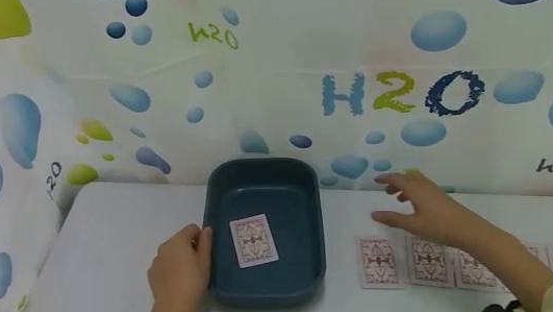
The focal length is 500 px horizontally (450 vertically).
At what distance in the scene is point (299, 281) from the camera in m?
0.710

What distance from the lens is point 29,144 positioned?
0.709m

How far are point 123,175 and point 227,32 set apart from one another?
0.386 meters

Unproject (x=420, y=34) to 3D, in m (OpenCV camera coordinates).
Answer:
(0.164, -0.153, 0.569)

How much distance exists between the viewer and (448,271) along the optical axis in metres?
0.721

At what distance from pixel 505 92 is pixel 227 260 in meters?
0.446

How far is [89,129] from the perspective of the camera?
0.767 metres

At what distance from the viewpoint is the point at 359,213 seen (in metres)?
0.785

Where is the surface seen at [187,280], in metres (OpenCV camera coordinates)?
(-0.104, 0.158, 0.592)

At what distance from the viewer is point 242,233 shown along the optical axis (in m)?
0.763

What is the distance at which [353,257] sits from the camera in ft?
2.412

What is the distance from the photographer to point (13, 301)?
0.648 meters

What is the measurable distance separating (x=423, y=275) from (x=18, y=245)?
0.539m

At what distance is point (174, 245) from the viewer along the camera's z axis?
0.635 metres

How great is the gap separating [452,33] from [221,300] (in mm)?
472

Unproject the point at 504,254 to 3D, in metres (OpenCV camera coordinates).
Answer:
(0.213, 0.101, 0.506)
